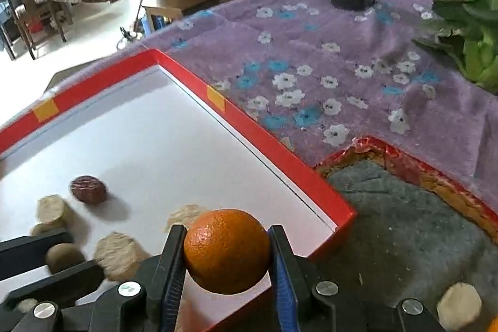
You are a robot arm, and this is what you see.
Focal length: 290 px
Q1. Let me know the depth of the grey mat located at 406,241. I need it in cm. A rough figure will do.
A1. Approximately 14 centimetres.

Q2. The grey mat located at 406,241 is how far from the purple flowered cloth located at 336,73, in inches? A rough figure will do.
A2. Roughly 7 inches.

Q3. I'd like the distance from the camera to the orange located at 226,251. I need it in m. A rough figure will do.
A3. 0.09 metres.

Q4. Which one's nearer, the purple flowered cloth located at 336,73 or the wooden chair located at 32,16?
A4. Going with the purple flowered cloth.

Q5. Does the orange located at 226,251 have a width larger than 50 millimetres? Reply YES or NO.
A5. NO

